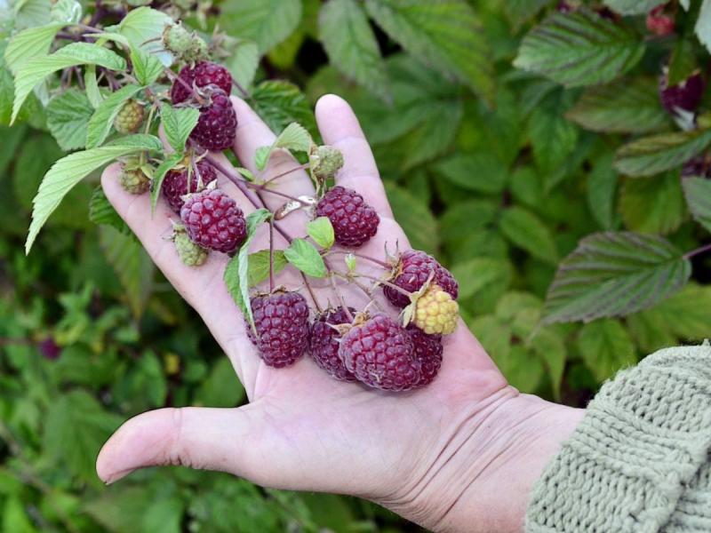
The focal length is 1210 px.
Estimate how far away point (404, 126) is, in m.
0.600
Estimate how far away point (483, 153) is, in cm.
61.3
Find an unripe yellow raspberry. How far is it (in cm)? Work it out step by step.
Position in the image: (435, 312)
Endpoints: (430, 285), (442, 334)
Apparent size = sqrt((442 - 430)**2 + (334 - 285)**2) = 50 px
Actual size ~ 1.8 cm
Distance = focal length * actual size / apparent size = 1210 * 1.8 / 50 = 43.6 cm
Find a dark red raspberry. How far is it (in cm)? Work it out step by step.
Position in the image: (381, 354)
Endpoints: (350, 330), (417, 383)
Apparent size = sqrt((417 - 350)**2 + (383 - 330)**2) = 85 px
Actual size ~ 2.9 cm
Distance = focal length * actual size / apparent size = 1210 * 2.9 / 85 = 41.3 cm
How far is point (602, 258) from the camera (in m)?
0.505
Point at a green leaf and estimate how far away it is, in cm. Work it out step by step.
Position in the image: (615, 276)
Endpoints: (546, 298), (683, 257)
Apparent size = sqrt((683 - 546)**2 + (298 - 257)**2) = 143 px
Actual size ~ 6.0 cm
Distance = focal length * actual size / apparent size = 1210 * 6.0 / 143 = 50.8 cm
